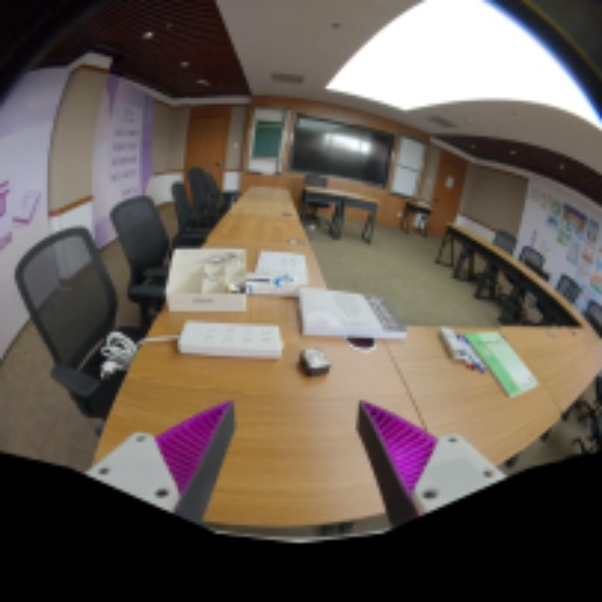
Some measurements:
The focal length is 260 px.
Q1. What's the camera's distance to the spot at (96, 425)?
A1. About 27.2 inches.

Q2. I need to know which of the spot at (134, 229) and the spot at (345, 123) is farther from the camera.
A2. The spot at (345, 123) is deeper.

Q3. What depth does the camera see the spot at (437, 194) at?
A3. Maybe 216.4 inches.

